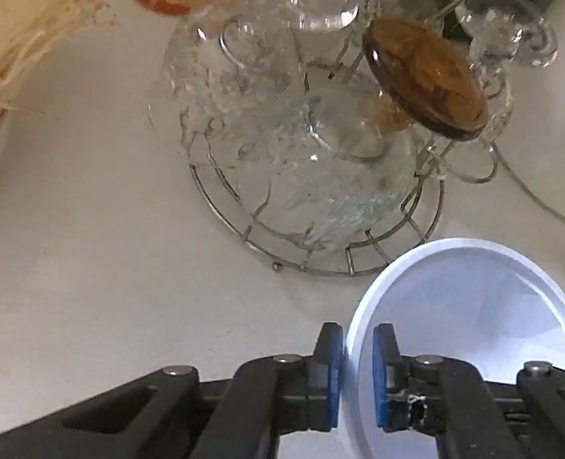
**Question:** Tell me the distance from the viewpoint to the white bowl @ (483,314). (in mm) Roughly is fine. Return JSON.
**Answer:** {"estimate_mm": 191}

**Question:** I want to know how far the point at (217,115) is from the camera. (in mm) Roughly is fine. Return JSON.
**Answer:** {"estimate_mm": 218}

